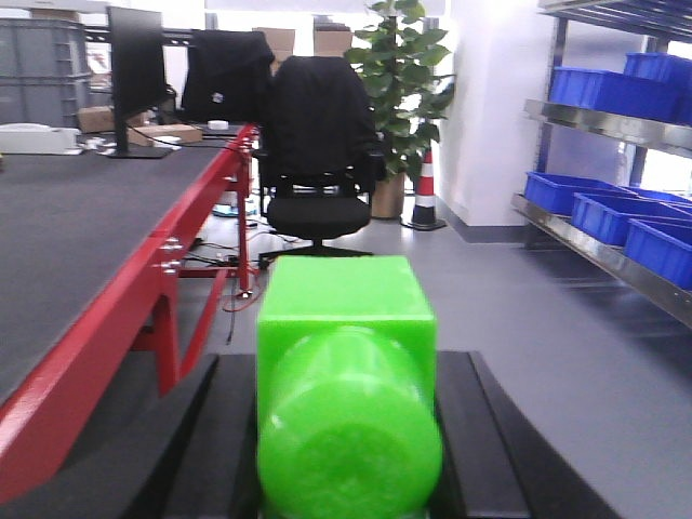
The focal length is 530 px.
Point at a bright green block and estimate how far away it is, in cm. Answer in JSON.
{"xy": [347, 313], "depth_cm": 9.5}
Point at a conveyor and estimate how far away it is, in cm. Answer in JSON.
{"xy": [75, 227], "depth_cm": 112.3}
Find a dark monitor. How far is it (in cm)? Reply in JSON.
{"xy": [135, 66], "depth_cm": 165.0}
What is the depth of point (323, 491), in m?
0.082
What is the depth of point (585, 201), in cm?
237.4
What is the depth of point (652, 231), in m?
1.955
